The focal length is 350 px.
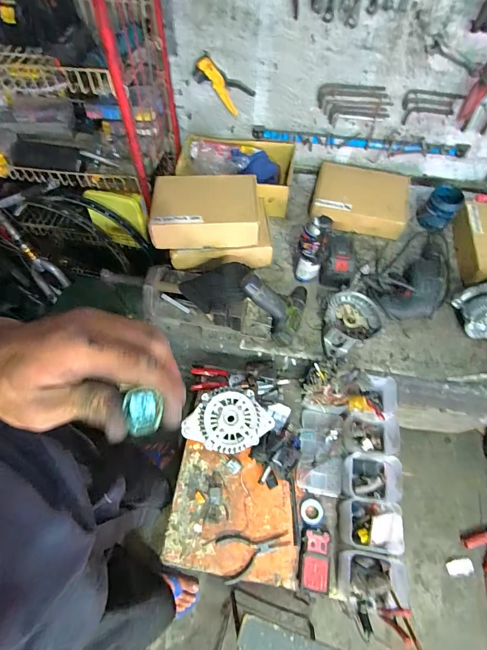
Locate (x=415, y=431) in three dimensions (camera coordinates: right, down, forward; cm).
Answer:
(67.7, 41.8, 135.7)

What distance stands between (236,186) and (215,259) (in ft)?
0.733

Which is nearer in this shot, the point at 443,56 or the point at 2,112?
the point at 443,56

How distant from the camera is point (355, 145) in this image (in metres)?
1.070

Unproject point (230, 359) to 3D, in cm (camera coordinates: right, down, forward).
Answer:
(-3.5, 9.0, 90.5)

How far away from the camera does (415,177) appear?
1152 mm

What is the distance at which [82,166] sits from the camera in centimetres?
100.8

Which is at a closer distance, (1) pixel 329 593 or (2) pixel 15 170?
(1) pixel 329 593

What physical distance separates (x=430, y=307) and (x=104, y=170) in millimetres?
972

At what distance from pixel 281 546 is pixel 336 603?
57.1 cm

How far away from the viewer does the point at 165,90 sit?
1.050 m

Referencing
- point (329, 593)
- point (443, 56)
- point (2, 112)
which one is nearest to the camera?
point (329, 593)

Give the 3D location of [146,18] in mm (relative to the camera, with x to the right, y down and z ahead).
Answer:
(-257, -813, 915)

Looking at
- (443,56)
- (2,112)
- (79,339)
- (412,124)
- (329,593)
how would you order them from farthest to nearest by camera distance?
(2,112) > (412,124) > (443,56) > (329,593) > (79,339)

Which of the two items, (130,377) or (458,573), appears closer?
(130,377)

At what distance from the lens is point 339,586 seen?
0.681 m

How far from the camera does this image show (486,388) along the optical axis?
2.734 feet

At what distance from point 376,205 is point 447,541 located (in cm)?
117.2

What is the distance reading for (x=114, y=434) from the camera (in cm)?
20.7

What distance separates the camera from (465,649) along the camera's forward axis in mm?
1078

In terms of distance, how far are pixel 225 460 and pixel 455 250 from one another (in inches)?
34.51

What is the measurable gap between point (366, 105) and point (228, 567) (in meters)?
1.214

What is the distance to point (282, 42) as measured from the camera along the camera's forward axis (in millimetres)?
880
